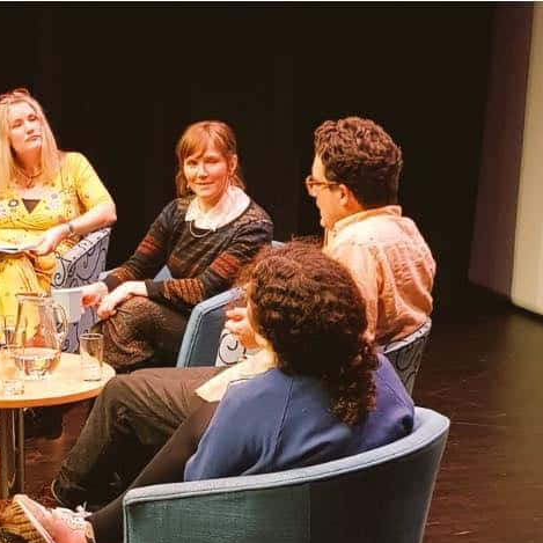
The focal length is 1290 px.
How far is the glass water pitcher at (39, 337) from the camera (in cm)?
364.8
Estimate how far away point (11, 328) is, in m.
3.73
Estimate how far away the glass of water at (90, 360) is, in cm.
373.0
